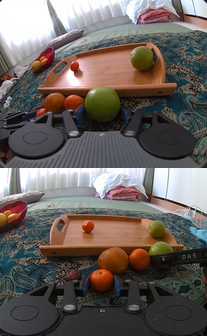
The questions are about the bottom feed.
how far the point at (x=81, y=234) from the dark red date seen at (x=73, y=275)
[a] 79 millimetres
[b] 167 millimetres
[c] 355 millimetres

b

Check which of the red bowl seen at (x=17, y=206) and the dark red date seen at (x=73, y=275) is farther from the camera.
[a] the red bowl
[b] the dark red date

a

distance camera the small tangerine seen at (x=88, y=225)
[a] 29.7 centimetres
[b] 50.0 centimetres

a

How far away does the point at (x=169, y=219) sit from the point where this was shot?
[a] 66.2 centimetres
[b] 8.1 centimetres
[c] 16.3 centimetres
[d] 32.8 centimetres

a

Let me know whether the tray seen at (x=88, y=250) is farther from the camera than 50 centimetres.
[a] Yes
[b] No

b

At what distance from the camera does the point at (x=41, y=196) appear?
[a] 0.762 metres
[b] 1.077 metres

b

